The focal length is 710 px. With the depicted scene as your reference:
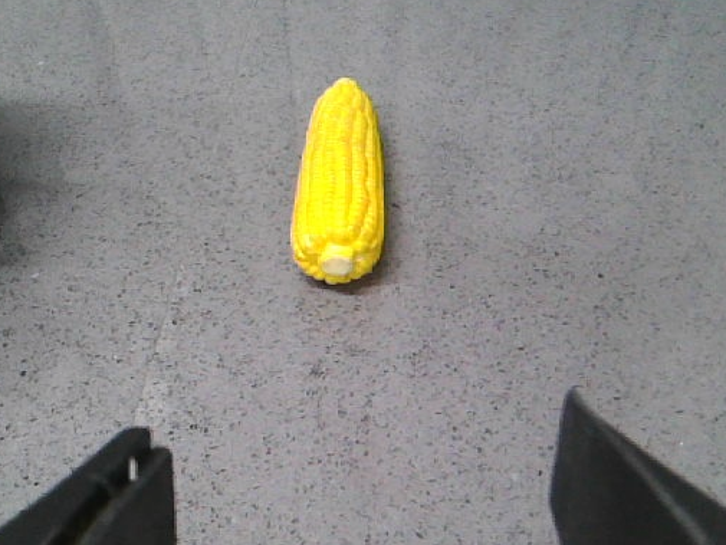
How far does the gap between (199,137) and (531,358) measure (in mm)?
274

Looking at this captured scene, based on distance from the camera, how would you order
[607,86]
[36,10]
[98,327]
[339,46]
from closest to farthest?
[98,327]
[607,86]
[339,46]
[36,10]

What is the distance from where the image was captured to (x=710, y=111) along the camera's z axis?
51.5 cm

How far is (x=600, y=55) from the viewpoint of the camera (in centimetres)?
57.0

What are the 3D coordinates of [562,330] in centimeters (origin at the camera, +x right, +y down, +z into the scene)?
(10.4, 3.0, 37.3)

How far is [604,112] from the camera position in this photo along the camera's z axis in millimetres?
514

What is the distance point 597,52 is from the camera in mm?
574

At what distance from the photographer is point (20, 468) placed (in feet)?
1.032

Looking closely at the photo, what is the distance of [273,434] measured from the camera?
0.327 metres

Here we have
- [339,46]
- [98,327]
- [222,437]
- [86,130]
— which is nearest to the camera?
[222,437]

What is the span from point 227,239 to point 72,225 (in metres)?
0.096

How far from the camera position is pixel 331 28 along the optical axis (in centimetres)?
60.2

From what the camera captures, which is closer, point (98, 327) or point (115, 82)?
point (98, 327)

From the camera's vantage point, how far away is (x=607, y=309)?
0.383 m

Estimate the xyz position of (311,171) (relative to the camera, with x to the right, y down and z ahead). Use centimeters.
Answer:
(-2.9, -5.7, 39.9)

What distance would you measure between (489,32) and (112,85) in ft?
1.005

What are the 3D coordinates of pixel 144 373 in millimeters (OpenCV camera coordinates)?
(-109, 50, 351)

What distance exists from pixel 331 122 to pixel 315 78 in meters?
0.132

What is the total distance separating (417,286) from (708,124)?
0.261 meters

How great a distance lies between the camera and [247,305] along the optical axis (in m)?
0.383

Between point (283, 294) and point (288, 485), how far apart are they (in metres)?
0.114

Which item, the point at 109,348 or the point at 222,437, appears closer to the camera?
the point at 222,437

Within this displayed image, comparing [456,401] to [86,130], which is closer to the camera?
[456,401]
